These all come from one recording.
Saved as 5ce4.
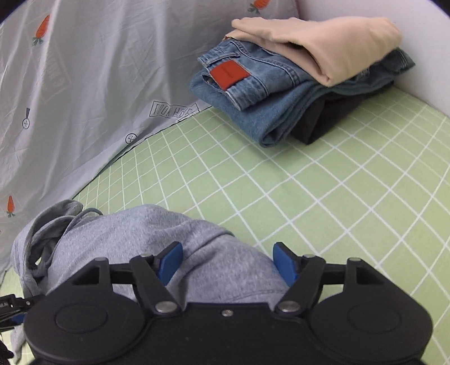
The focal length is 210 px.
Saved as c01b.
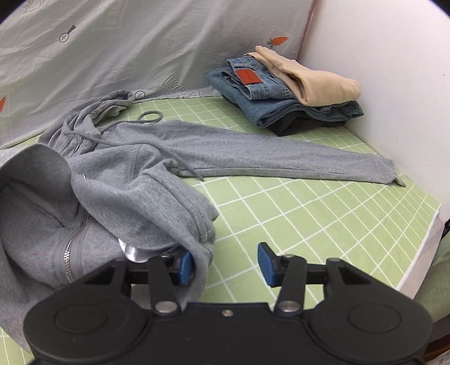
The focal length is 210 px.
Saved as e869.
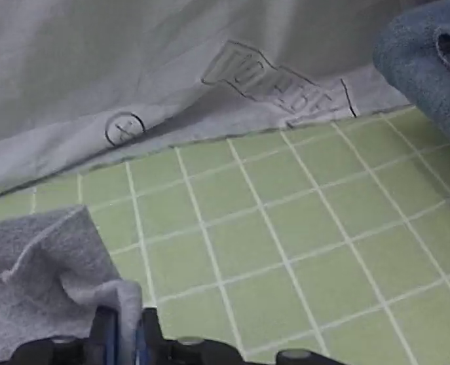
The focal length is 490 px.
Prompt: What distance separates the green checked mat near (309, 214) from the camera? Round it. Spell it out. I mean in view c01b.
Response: eleven inches

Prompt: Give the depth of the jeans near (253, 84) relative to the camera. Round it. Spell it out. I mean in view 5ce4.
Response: nine inches

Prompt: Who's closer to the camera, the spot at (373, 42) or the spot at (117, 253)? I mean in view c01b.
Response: the spot at (117, 253)

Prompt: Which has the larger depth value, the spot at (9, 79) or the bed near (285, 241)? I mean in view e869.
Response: the spot at (9, 79)

